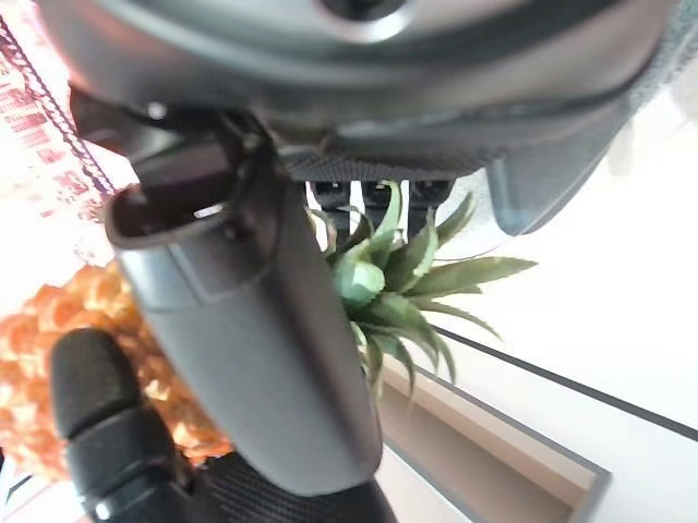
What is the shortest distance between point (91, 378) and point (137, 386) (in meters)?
0.01

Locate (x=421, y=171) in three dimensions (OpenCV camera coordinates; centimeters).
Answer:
(1.8, -2.5, 8.3)

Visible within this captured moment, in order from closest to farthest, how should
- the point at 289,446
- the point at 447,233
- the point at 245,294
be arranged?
the point at 245,294, the point at 289,446, the point at 447,233

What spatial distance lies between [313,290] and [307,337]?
1.2 centimetres

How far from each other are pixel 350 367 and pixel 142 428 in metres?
0.08

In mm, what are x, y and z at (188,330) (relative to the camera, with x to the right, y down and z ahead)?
(-34, 13, 69)

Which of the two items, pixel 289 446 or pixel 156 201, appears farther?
pixel 289 446

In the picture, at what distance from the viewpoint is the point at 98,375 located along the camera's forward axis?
0.387 feet

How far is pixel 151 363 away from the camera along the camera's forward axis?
0.15 metres

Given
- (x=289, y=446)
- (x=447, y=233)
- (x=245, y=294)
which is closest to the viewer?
(x=245, y=294)

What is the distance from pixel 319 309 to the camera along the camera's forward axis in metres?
0.09

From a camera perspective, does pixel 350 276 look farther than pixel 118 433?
Yes

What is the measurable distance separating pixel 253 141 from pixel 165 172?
1.8 cm

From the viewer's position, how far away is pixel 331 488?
0.10m

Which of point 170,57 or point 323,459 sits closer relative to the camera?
point 170,57

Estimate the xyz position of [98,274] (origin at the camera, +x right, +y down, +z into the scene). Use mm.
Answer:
(-119, 2, 154)

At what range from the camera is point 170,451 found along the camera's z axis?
11.2 cm

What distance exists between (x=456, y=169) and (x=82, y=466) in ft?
0.46

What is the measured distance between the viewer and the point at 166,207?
66 millimetres

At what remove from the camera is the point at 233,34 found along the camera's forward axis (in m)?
0.04

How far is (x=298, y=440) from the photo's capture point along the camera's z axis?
0.09 meters

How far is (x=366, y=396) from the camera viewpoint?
0.10 m

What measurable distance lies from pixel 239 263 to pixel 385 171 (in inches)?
1.73
